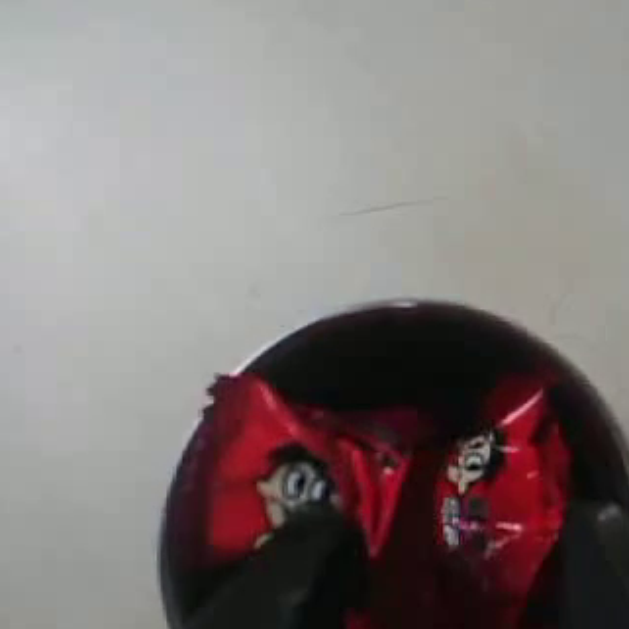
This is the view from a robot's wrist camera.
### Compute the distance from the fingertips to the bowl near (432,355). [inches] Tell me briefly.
My estimate: 1.6in.

